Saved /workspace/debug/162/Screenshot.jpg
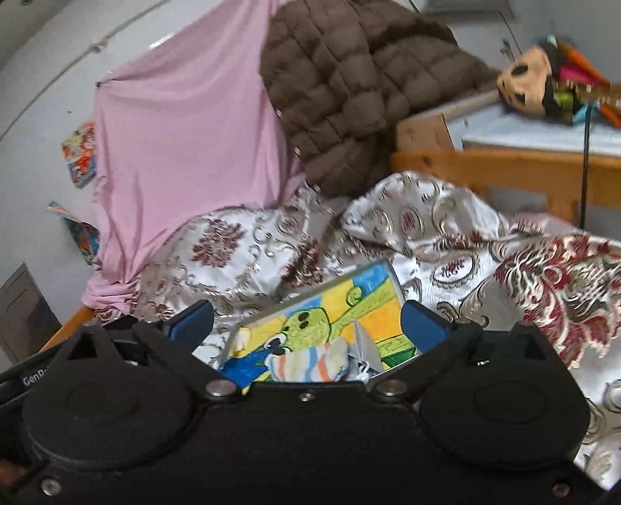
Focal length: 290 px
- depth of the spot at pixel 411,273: 0.469 m
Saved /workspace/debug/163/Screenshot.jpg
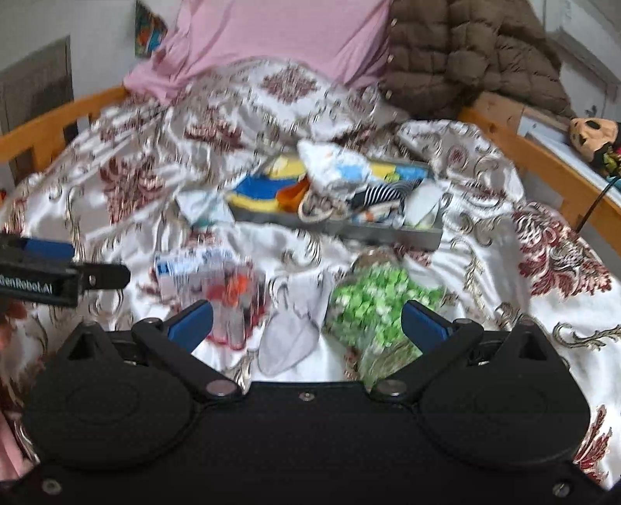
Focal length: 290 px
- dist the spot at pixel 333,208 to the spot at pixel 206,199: 0.232 m
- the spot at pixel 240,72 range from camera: 0.832 m
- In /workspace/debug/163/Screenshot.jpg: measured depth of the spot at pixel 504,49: 0.650 m
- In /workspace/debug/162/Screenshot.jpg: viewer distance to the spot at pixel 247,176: 1.235 m
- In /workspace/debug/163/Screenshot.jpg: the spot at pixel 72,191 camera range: 0.382 m
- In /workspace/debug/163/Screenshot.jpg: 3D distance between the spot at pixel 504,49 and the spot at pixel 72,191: 1.233 m
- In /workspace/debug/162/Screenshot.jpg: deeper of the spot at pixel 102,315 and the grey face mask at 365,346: The spot at pixel 102,315
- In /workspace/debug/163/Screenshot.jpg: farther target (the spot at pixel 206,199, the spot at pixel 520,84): The spot at pixel 520,84
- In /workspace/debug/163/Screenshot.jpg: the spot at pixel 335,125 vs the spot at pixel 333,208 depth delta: 0.302 m
